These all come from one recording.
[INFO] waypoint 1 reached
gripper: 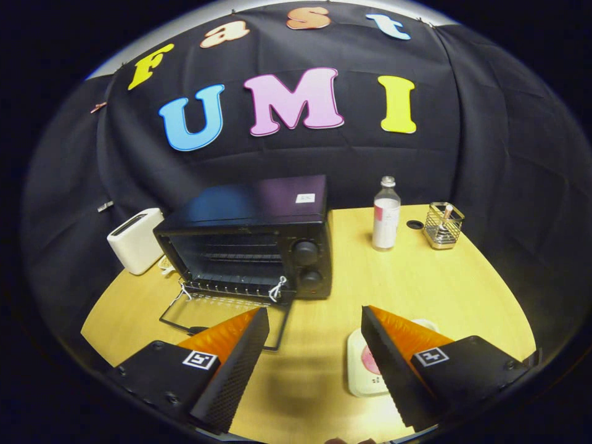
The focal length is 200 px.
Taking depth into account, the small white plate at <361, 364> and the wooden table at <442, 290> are 0.229 m apart.
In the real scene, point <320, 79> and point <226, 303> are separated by 0.882 m, point to point.
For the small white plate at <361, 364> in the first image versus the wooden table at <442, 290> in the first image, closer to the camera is the small white plate.
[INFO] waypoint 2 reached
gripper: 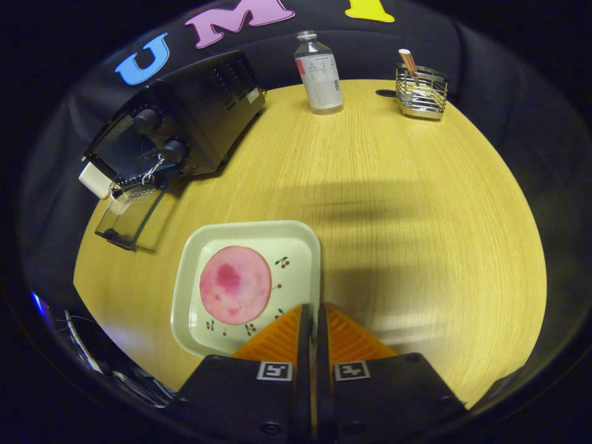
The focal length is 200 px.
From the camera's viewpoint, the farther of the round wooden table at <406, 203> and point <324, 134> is point <324, 134>.
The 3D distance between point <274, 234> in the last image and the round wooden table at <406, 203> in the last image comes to 0.130 m.
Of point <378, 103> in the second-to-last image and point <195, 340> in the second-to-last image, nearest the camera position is point <195, 340> in the second-to-last image.
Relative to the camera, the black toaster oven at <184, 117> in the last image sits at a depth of 0.185 m.
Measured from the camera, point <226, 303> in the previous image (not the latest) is 0.381 m away.
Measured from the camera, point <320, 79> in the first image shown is 0.583 m away.
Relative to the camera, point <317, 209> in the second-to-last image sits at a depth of 0.300 m.
